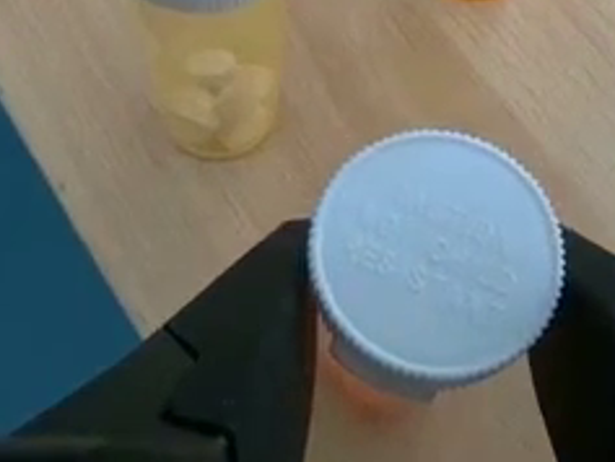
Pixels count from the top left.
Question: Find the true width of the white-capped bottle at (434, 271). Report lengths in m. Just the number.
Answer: 0.026

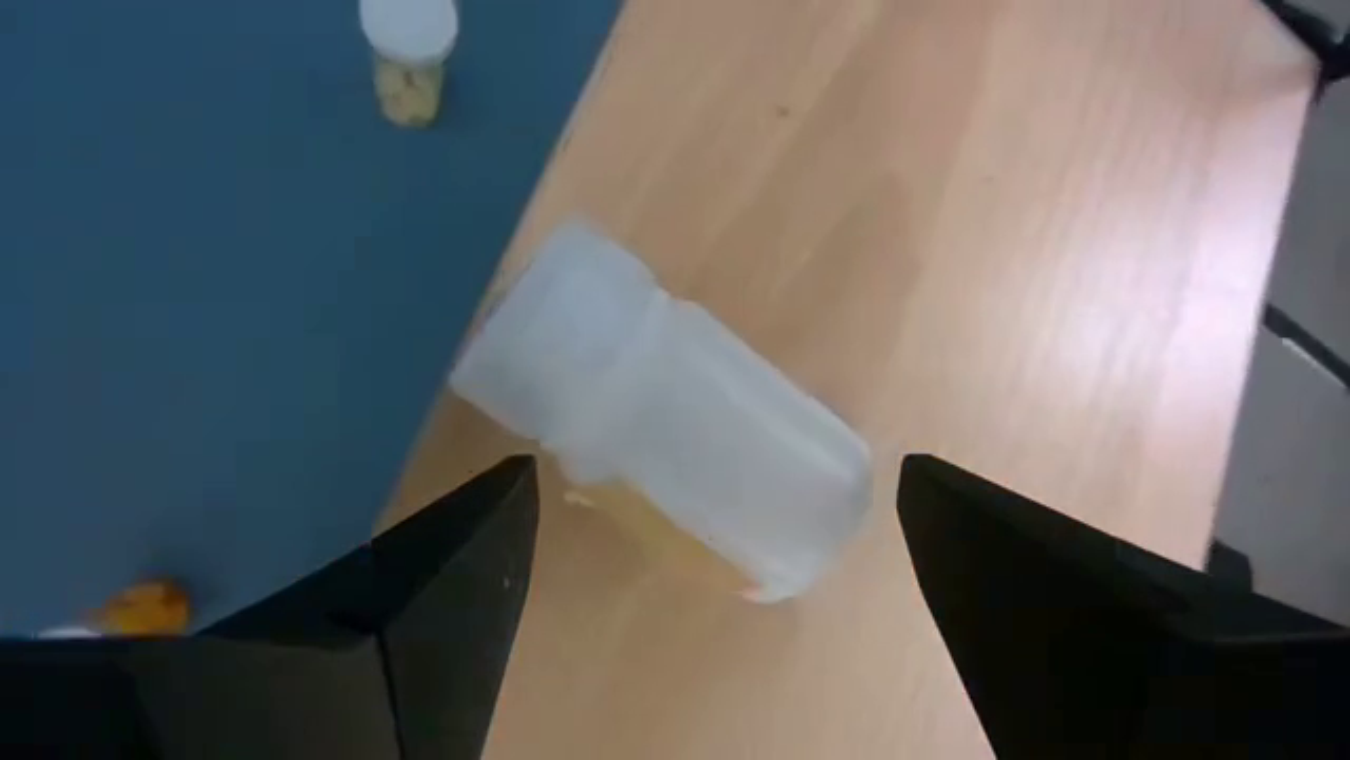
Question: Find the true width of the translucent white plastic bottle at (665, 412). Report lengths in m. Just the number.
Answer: 0.029

